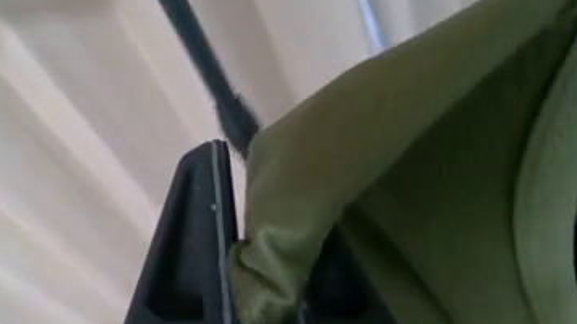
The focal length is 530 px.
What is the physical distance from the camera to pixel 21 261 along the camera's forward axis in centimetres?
91.8

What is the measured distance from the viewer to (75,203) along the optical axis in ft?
2.73

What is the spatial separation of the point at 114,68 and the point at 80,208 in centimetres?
29.7

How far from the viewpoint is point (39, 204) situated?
2.672 feet

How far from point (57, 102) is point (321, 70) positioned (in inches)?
13.90

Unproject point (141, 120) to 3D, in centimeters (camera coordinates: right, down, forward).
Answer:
(-20.6, -5.9, 72.3)

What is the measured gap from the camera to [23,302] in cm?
102.4

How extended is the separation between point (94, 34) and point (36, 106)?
0.462 ft

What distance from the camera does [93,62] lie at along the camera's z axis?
2.092ft

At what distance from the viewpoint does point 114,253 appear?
37.42 inches

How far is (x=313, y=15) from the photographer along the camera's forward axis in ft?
2.15

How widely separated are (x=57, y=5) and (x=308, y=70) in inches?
13.04

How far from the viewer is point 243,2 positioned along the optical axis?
2.112 ft

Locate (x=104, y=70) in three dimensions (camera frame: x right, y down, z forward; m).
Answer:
(-0.235, -0.118, 0.653)

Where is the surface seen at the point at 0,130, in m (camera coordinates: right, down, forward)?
(-0.406, -0.046, 0.696)

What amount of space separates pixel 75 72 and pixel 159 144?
175 mm

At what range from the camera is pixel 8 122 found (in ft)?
2.26

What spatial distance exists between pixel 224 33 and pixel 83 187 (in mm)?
353
